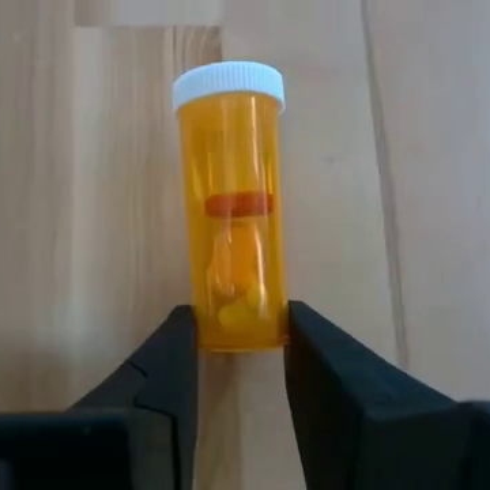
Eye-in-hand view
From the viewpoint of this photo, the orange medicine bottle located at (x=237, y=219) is 9.6 centimeters away.
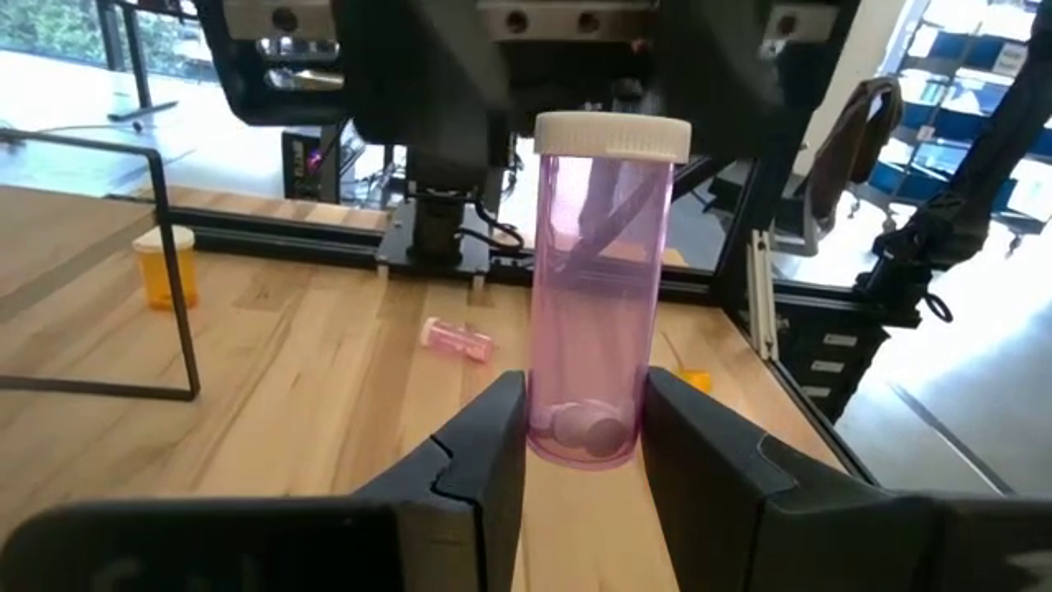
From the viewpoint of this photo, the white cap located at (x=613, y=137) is 8.2 centimeters away.
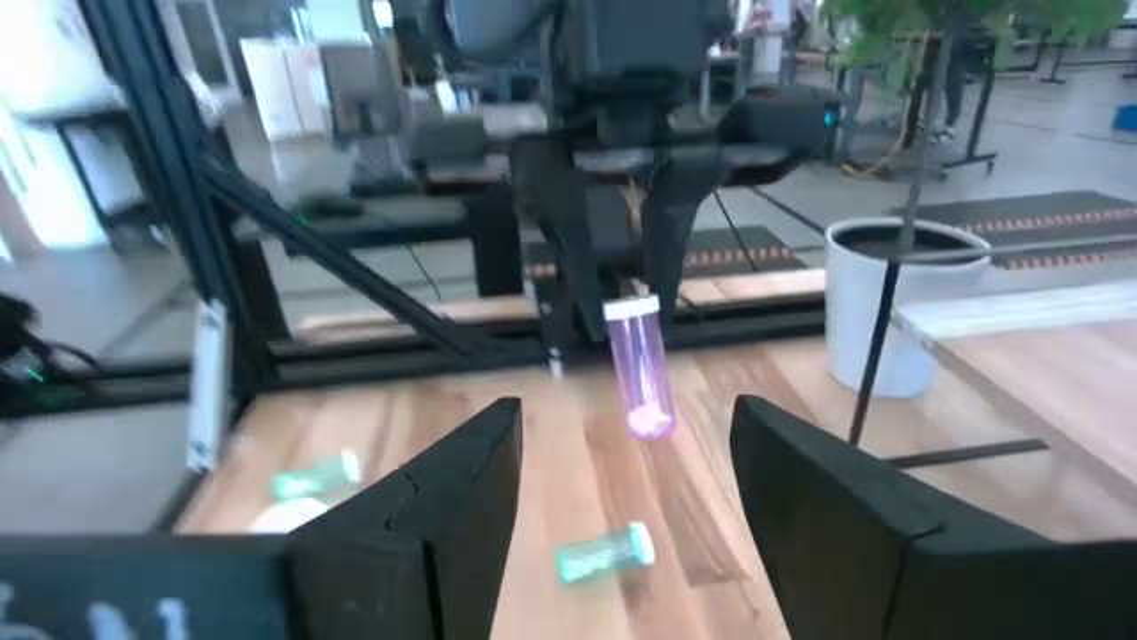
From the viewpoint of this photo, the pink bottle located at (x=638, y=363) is 25.7 centimeters away.
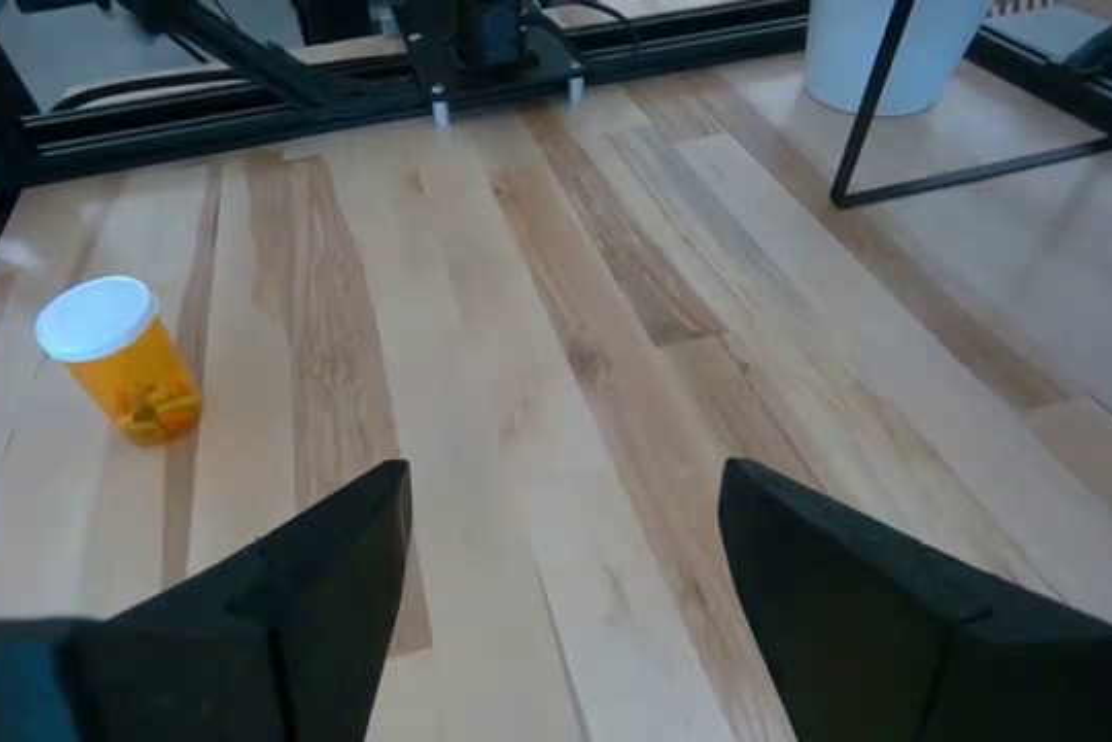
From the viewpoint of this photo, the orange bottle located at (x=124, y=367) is 27.5 centimeters away.
